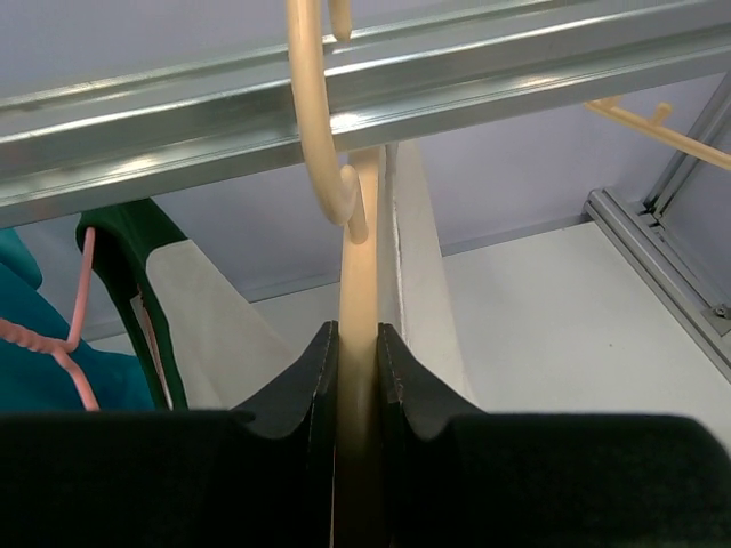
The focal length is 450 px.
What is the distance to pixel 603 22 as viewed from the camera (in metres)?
0.137

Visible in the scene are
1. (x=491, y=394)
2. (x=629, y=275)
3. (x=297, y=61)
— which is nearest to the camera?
(x=297, y=61)

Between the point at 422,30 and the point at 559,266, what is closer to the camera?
the point at 422,30

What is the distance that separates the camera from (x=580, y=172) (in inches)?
27.12

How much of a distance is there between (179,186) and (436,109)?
87 mm

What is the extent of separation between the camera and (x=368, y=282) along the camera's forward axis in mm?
135

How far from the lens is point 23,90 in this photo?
0.132m

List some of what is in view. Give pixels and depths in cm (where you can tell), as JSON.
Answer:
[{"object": "cream hanger", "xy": [359, 244]}, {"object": "rail", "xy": [479, 79], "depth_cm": 14.2}]

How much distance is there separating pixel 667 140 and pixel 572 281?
407 millimetres

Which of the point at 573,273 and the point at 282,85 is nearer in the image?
the point at 282,85

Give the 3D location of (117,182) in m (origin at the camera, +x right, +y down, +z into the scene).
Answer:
(-0.077, -0.030, 0.137)

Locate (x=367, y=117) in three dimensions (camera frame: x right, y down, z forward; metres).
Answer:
(0.000, -0.052, 0.143)

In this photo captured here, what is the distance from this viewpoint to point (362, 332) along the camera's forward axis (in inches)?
4.92

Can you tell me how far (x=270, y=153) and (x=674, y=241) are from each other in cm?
80.3

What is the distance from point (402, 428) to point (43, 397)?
0.417m

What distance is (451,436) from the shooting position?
39 millimetres

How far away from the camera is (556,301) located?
2.178ft

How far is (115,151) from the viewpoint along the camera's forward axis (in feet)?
0.439
